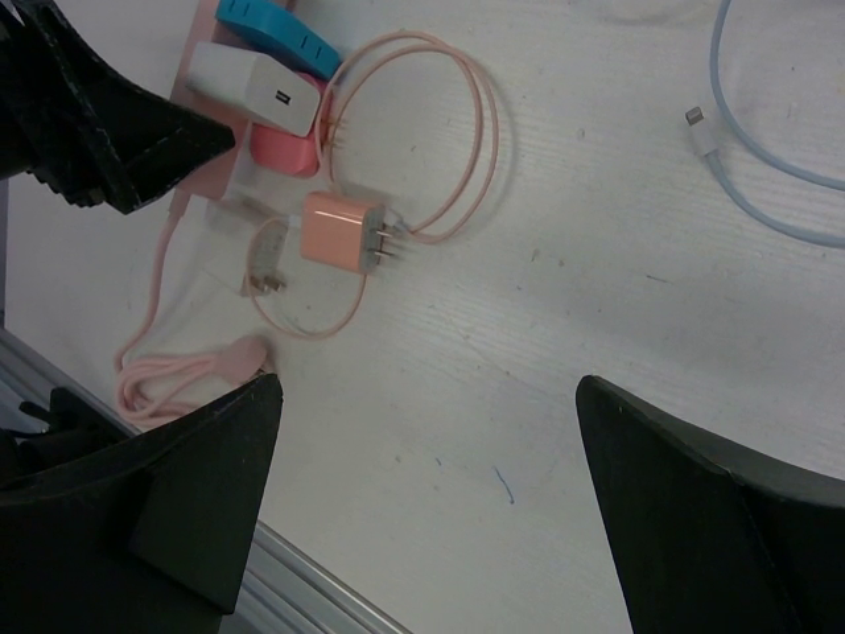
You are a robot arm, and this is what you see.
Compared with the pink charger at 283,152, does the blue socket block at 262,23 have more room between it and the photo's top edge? no
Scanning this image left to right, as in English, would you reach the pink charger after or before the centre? before
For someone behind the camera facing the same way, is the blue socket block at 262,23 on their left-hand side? yes
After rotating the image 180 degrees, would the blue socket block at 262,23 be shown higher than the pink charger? no
